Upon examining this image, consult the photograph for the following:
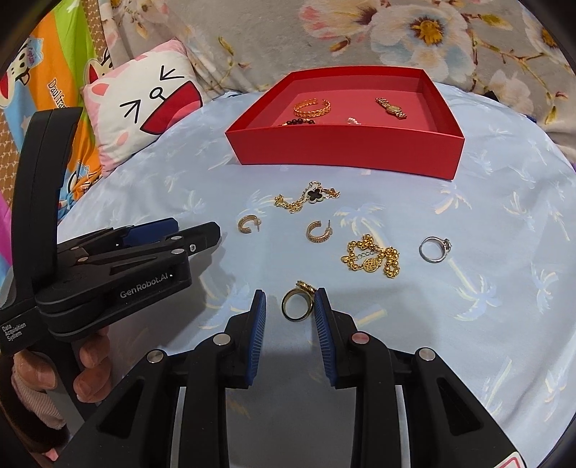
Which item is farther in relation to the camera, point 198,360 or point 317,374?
point 317,374

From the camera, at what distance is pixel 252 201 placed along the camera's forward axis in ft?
0.673

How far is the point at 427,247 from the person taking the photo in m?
0.136

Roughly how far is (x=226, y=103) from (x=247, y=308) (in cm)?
50.4

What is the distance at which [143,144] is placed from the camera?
45.4 centimetres

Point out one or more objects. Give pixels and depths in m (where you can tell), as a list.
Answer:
- gold bead bracelet (372, 259)
- silver ring (434, 248)
- gold ring (296, 305)
- clover chain (305, 197)
- red box (345, 151): 0.193 m

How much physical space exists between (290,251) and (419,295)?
93mm

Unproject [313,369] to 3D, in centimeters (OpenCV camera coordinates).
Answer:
(1.3, 6.8, 10.5)

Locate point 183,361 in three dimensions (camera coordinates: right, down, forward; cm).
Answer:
(-4.0, 4.6, 6.9)

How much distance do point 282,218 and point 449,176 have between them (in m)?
0.165

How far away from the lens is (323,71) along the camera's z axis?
0.310m

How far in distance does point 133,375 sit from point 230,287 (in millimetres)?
100

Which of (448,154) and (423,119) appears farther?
(423,119)

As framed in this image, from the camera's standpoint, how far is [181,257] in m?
0.101

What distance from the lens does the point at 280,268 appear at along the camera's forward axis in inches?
5.97

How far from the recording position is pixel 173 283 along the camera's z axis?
0.099 metres

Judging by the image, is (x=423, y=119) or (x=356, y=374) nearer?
(x=356, y=374)

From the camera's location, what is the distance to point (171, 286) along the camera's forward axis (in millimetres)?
97
